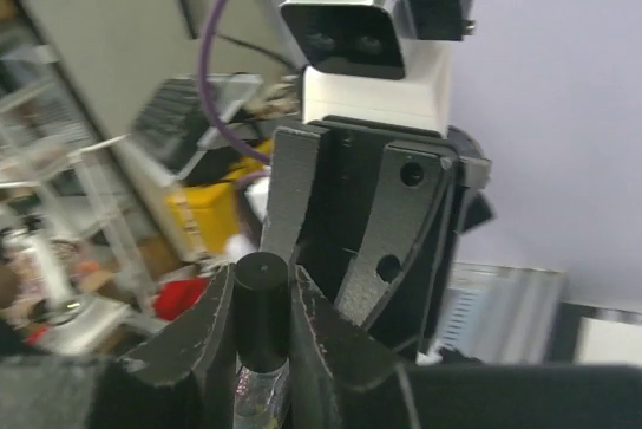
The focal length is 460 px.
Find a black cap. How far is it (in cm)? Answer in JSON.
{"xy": [261, 273], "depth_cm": 12.0}
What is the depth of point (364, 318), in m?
0.155
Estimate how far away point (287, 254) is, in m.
0.174
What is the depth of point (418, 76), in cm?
16.9
